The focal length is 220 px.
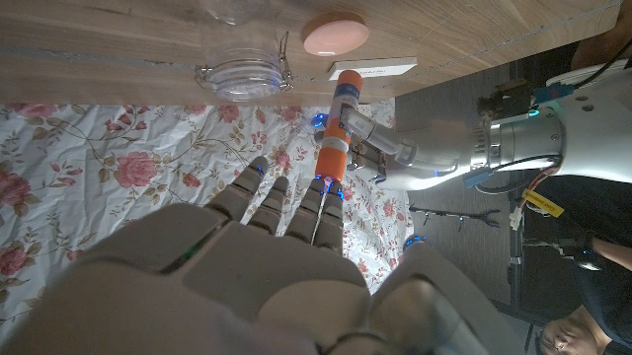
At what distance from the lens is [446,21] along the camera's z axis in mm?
342

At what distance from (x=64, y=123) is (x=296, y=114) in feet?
1.88

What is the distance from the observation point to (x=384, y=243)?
1093mm

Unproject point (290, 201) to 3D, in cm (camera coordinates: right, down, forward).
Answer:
(-10.1, 5.2, 76.6)

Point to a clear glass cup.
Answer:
[242, 72]

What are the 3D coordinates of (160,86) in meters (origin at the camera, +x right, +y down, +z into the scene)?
(-0.311, -0.179, 0.431)

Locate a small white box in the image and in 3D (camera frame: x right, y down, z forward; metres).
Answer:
(375, 67), at (0.117, -0.228, 0.462)

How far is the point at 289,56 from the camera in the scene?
0.39 m

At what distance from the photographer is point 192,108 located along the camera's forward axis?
0.60 metres

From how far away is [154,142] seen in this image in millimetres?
551

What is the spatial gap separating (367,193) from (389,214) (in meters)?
0.20

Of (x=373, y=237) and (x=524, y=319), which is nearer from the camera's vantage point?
(x=373, y=237)

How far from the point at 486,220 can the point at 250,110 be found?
186.8 centimetres

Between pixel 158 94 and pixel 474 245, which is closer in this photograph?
pixel 158 94

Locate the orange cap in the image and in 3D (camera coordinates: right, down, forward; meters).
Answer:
(332, 157), at (0.010, -0.022, 0.185)

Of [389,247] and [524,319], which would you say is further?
[524,319]

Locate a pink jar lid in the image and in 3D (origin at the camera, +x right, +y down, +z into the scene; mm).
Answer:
(336, 35), at (24, -204, 326)

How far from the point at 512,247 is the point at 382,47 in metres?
1.85

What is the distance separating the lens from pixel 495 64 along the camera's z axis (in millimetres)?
634

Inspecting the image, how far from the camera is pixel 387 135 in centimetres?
20.1

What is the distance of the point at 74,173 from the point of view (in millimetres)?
469
